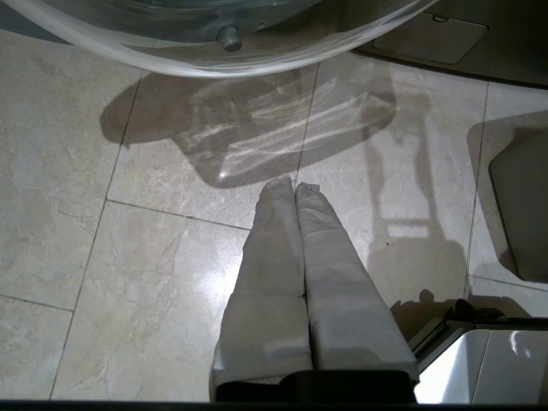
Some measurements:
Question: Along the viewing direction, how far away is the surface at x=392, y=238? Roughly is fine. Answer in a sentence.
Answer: From where the picture was taken, the surface at x=392, y=238 is about 68 centimeters away.

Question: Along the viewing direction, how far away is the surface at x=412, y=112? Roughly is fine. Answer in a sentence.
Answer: From where the picture was taken, the surface at x=412, y=112 is about 72 centimeters away.

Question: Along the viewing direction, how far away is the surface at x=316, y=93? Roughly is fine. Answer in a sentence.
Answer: From where the picture was taken, the surface at x=316, y=93 is about 72 centimeters away.

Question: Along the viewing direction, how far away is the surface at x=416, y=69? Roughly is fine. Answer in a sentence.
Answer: From where the picture was taken, the surface at x=416, y=69 is about 74 centimeters away.

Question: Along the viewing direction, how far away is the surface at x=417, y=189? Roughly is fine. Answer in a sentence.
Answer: From where the picture was taken, the surface at x=417, y=189 is about 70 centimeters away.

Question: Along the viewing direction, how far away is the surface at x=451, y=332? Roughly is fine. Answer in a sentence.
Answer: From where the picture was taken, the surface at x=451, y=332 is about 41 centimeters away.

